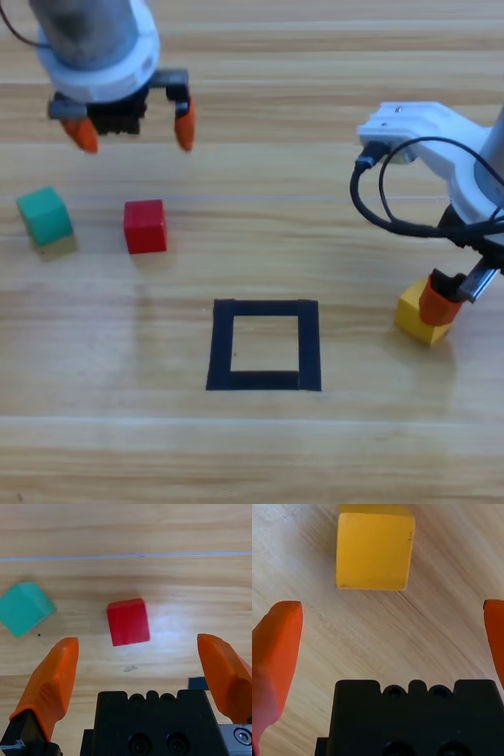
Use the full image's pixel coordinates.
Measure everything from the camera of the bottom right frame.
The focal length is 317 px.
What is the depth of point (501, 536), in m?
0.210
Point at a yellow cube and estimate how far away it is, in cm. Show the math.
Pixel: (374, 546)
Edges: (337, 544), (411, 548)
Size in pixels = √((411 − 337)² + (548 − 544)²) = 74 px
Actual size ≈ 3.8 cm
Depth = focal length × actual size / size in pixels = 317 × 3.8 / 74 = 16.3 cm
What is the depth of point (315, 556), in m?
0.197
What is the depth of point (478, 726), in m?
0.071
